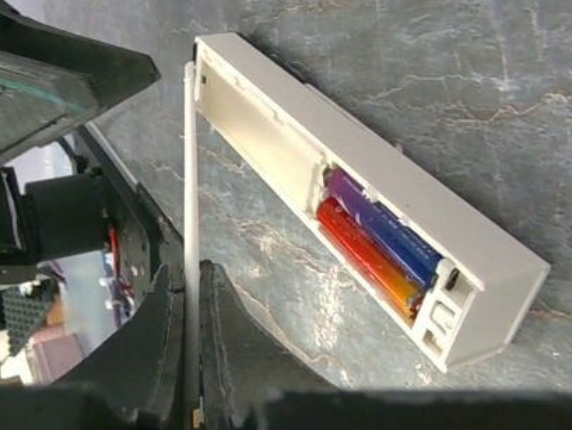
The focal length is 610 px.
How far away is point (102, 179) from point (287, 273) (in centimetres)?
24.3

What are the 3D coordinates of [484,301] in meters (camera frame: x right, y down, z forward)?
(0.043, 0.019, 0.140)

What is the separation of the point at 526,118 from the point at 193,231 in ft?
0.266

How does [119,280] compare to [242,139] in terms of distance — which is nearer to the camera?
[242,139]

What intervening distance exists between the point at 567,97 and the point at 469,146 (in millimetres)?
28

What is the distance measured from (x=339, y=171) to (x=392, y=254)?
28mm

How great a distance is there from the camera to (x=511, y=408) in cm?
3.5

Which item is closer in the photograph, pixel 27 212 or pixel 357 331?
pixel 357 331

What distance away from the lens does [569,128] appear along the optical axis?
0.136 metres

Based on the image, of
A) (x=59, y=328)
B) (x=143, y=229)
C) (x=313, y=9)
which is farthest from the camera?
(x=59, y=328)

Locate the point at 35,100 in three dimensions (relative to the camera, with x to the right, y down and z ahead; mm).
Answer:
(-91, -42, 208)

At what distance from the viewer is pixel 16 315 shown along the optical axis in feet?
2.920

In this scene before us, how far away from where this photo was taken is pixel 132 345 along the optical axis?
9.0cm

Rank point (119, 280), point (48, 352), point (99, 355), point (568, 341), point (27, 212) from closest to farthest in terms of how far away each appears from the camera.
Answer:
point (99, 355), point (568, 341), point (27, 212), point (119, 280), point (48, 352)

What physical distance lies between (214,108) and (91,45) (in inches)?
3.30

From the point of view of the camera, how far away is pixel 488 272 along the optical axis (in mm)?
138

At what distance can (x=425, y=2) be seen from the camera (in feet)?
0.529

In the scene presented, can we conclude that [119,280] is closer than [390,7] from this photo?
No

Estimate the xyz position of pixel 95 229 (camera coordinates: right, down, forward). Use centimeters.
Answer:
(-14.4, 1.1, 44.1)

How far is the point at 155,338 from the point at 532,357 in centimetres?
10.2

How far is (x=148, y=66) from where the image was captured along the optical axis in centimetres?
27.2

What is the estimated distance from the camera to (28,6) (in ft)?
2.077

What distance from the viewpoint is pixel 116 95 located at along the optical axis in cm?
27.6
